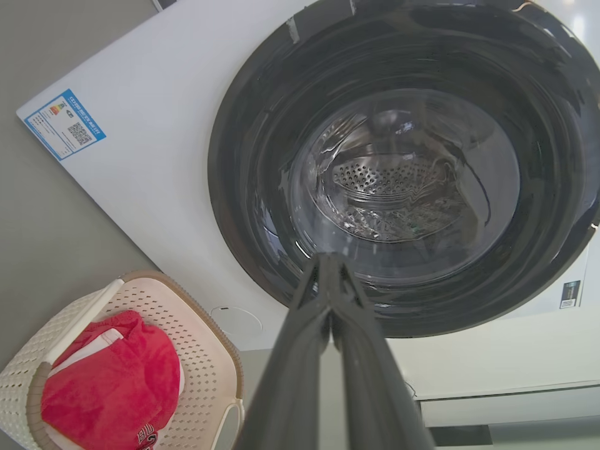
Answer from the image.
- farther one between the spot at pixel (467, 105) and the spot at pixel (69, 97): spot at pixel (69, 97)
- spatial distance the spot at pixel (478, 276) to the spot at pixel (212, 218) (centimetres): 41
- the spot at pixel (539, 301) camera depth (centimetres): 46
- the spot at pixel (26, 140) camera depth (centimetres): 45
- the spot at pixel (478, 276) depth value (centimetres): 42
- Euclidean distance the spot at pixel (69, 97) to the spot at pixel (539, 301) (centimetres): 74
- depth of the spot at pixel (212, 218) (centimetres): 48
